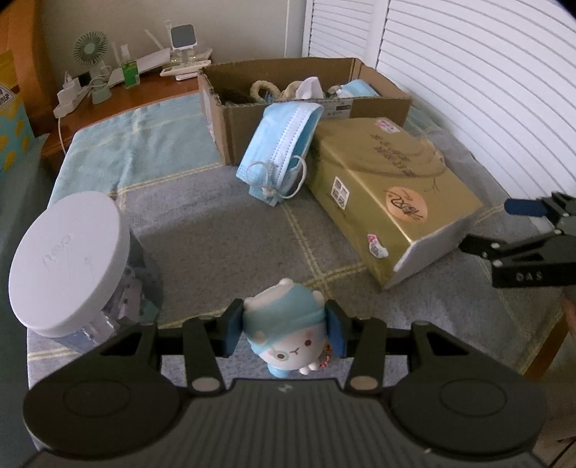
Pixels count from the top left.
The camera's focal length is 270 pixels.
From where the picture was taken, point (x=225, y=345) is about 10 cm away.
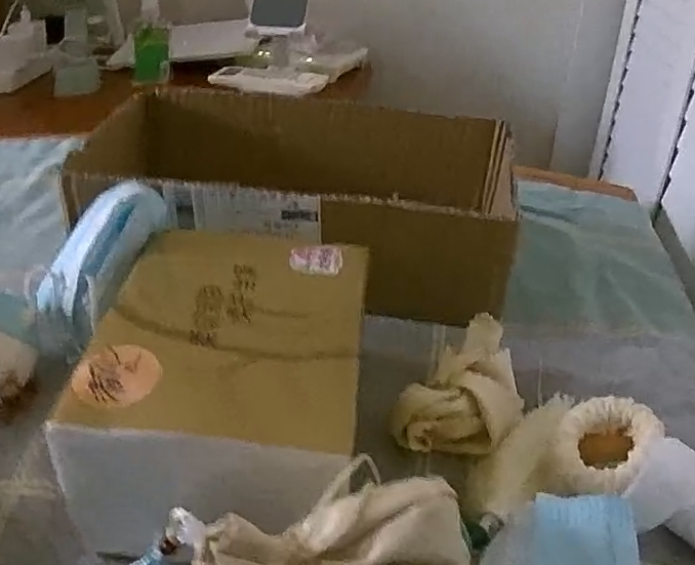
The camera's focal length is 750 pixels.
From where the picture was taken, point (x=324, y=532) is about 19 cm away.
